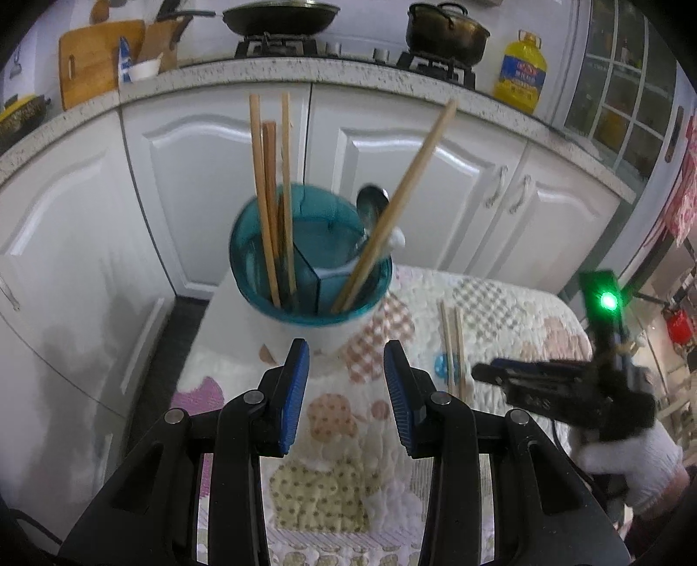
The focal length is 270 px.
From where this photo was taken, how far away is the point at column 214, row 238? ~630 millimeters
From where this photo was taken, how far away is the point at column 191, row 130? ~413 millimeters
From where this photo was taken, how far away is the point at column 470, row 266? ~670 millimeters
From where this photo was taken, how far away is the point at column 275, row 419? ~72 millimeters
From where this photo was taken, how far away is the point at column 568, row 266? ~646 millimeters
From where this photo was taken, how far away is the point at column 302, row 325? ~161 millimeters
